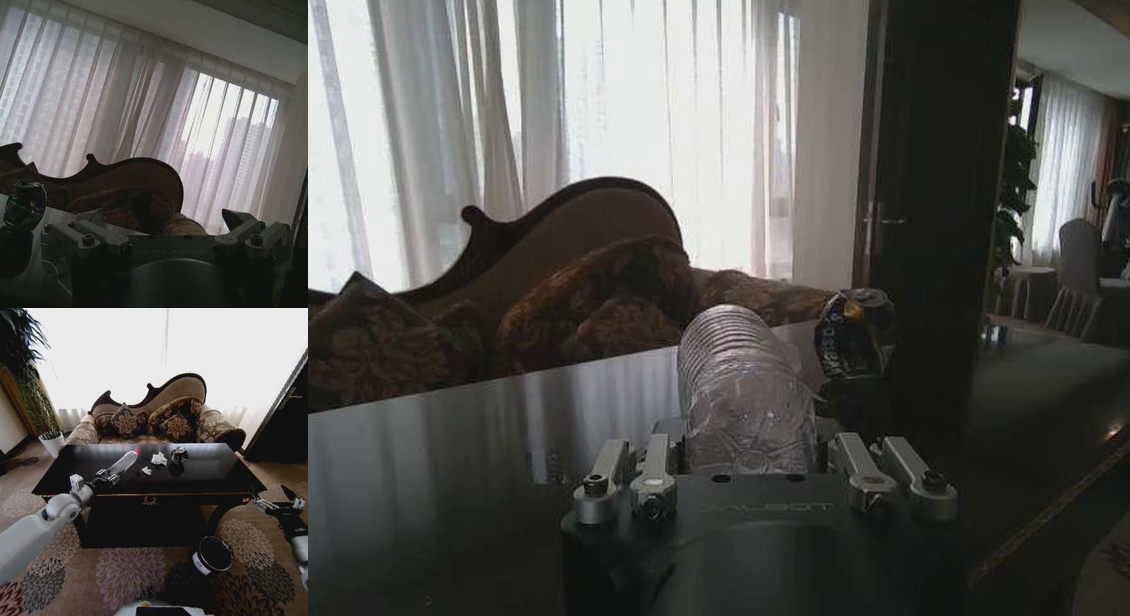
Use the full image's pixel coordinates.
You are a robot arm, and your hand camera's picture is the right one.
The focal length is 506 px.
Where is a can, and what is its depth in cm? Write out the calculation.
Position in the image: (851, 333)
Endpoints: (855, 289), (855, 381)
Size in pixels = 381 - 289 = 92 px
True size ≈ 9.8 cm
Depth = focal length · true size / size in pixels = 506 · 9.8 / 92 = 53.9 cm
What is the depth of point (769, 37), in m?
2.949
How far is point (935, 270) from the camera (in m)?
2.462
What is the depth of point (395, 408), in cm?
46.0
